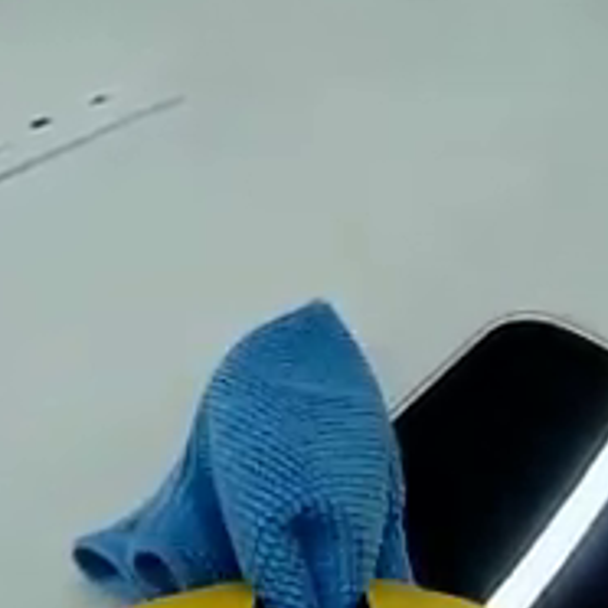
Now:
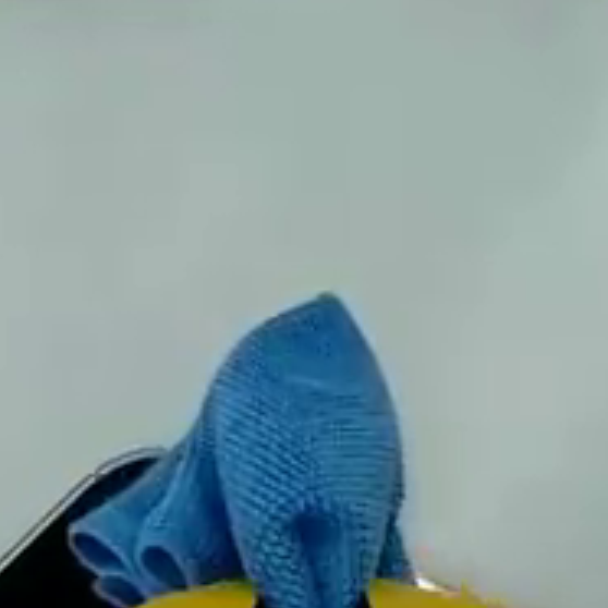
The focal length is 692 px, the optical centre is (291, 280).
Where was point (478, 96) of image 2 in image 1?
out of view
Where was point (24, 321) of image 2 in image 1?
[366, 223]
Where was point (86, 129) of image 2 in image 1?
[369, 81]
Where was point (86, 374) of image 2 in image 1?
[435, 266]
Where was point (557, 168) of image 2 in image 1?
out of view
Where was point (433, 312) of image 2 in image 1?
out of view
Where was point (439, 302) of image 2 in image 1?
out of view
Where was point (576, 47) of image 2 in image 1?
out of view
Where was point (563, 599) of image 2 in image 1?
out of view
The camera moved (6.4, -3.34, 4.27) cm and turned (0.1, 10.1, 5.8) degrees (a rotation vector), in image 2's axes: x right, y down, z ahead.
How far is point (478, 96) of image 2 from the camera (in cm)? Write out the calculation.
Same point in image 1: out of view, so can't triangulate
Estimated depth ≈ 33.8 cm
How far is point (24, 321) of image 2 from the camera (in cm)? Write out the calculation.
Same point in image 1: (366, 223)
Lens distortion: too large to triangulate
Estimated depth ≈ 20.4 cm
